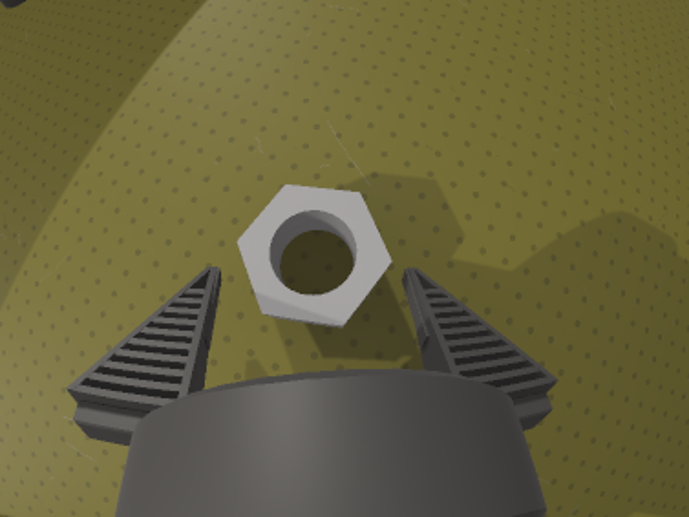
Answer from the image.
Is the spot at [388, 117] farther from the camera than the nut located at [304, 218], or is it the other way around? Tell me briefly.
The spot at [388, 117] is deeper.
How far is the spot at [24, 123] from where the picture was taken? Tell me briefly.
I'd estimate 13.9cm.
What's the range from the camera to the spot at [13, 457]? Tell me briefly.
About 10.7cm.
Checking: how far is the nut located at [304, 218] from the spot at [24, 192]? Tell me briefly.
Around 13.4cm, point to point.
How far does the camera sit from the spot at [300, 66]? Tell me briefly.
Looks like 14.5cm.
